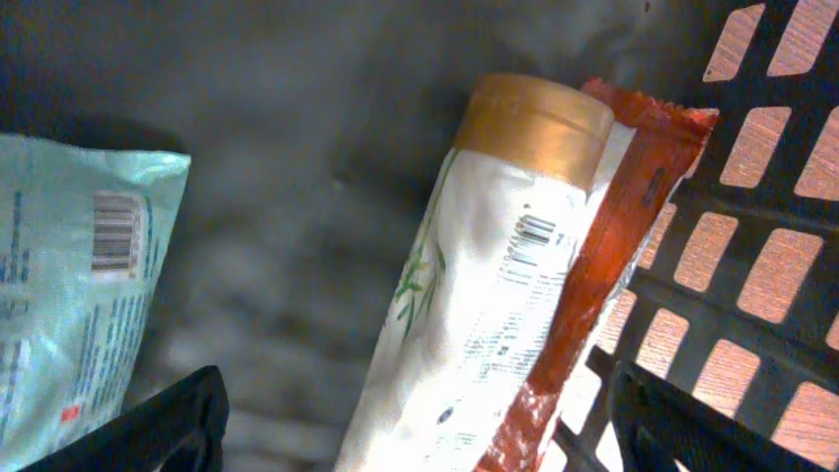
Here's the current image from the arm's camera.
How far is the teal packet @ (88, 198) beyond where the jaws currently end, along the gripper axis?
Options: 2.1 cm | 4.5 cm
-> 4.5 cm
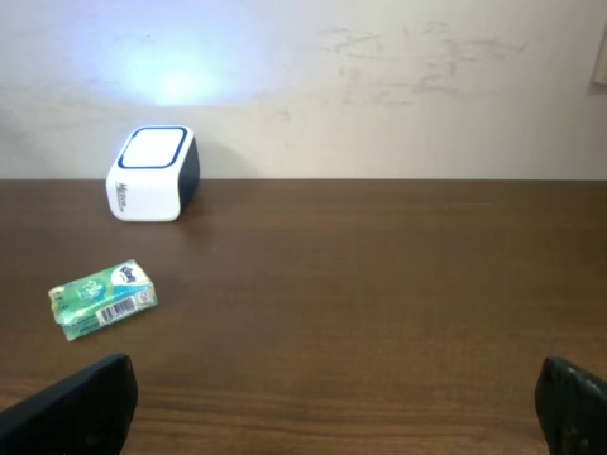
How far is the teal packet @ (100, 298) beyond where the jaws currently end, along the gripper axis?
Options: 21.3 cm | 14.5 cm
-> 21.3 cm
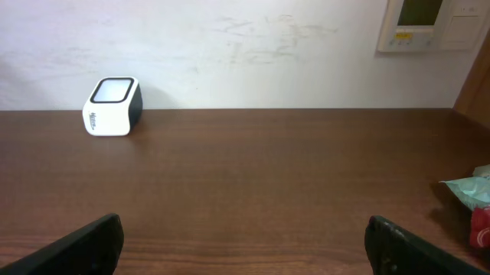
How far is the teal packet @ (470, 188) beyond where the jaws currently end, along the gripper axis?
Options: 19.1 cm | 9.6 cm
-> 19.1 cm
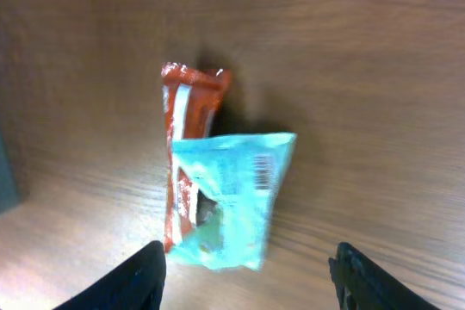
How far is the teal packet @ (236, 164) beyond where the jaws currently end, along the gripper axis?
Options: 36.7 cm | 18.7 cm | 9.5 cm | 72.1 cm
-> 9.5 cm
